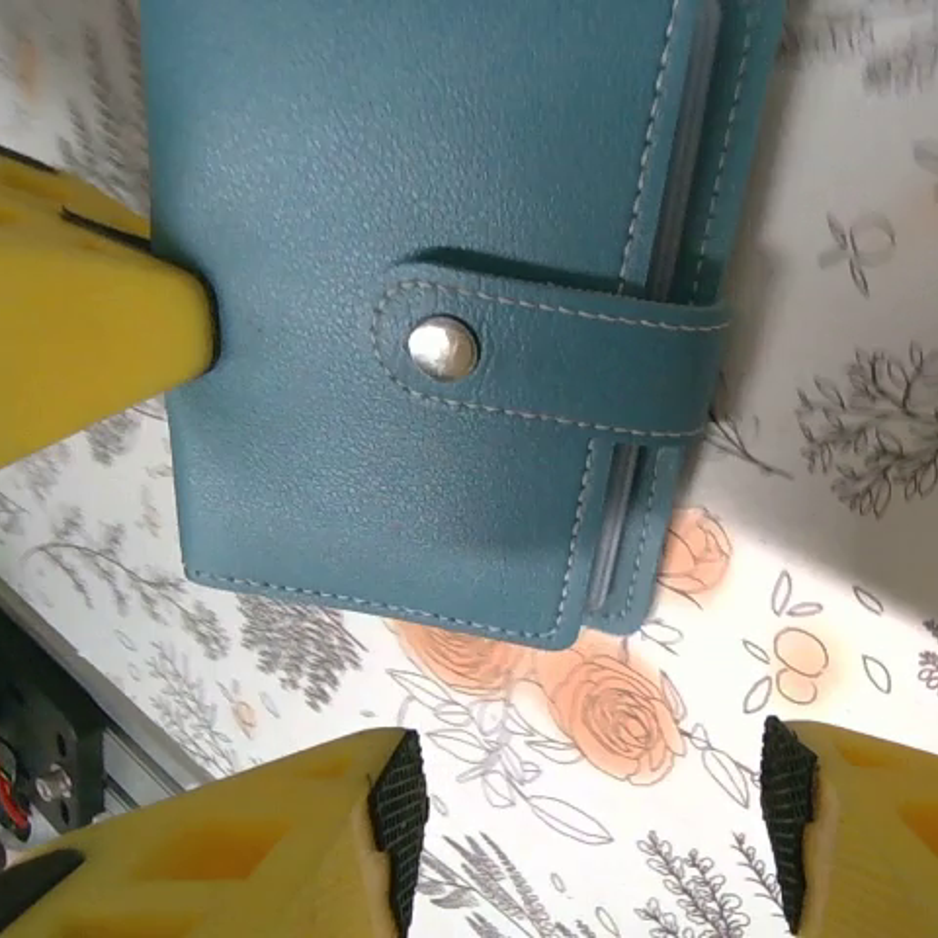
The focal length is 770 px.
I need to point straight at the wallet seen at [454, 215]. How much left/right, how much up/down? Correction is 1.8 centimetres left and 5.9 centimetres up.
I need to point straight at the silver snap seen at [442, 341]. How much left/right, how much up/down? Correction is 2.1 centimetres left and 4.3 centimetres up.
Estimate how far from the lens the wallet is. About 10.2 centimetres from the camera.
I want to know how far the silver snap seen at [442, 341] is from the camera. The silver snap seen at [442, 341] sits about 10.6 centimetres away.
